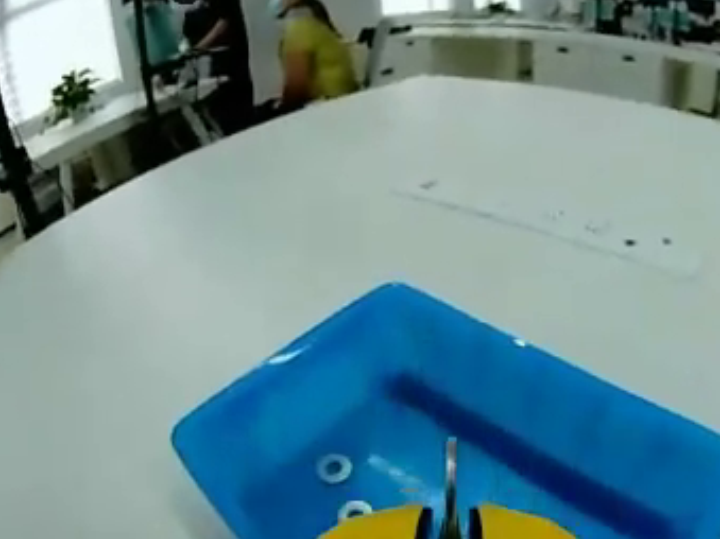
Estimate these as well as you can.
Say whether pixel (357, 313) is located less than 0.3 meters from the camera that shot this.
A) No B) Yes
B) Yes
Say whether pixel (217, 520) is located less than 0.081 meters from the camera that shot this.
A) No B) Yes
A) No
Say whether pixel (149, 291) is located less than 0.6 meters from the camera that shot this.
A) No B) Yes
B) Yes
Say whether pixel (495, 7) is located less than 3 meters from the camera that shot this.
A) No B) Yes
A) No
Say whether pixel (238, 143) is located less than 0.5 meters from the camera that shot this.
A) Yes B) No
B) No
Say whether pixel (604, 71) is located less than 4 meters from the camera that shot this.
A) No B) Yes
B) Yes
